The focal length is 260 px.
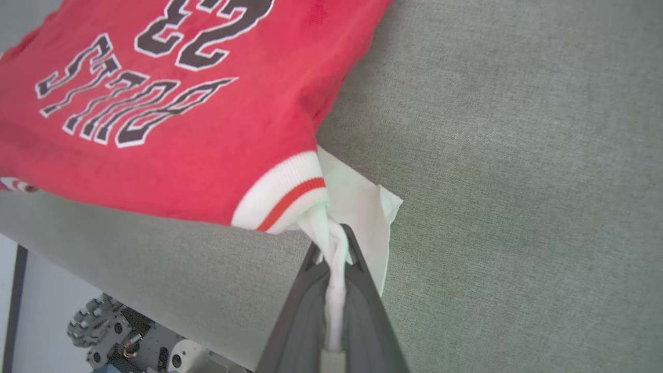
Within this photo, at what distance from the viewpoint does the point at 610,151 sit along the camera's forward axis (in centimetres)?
14.6

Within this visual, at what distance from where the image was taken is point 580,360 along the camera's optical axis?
0.144 m

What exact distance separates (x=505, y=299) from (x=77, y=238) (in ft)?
1.314

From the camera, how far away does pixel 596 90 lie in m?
0.149

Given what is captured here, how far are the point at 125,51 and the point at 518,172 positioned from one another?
28.6 centimetres

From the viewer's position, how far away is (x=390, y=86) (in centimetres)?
17.4

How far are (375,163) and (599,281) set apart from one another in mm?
152

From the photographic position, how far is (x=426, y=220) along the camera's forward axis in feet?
0.547

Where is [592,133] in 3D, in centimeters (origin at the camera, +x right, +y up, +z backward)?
(15.9, 3.3, -14.9)

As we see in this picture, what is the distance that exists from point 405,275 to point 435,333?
0.041 m

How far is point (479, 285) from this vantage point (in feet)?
0.518

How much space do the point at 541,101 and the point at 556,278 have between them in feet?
0.357

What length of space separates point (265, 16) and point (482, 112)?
0.157 m

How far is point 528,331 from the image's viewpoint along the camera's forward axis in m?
0.151

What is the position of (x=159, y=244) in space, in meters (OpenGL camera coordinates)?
(-0.156, -0.052, -0.230)

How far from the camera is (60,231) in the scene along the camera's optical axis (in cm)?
27.7

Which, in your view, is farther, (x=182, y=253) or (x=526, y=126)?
(x=182, y=253)

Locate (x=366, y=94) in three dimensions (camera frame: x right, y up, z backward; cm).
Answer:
(2.5, 6.4, -17.7)

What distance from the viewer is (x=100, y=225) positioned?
0.253m

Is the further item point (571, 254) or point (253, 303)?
point (253, 303)
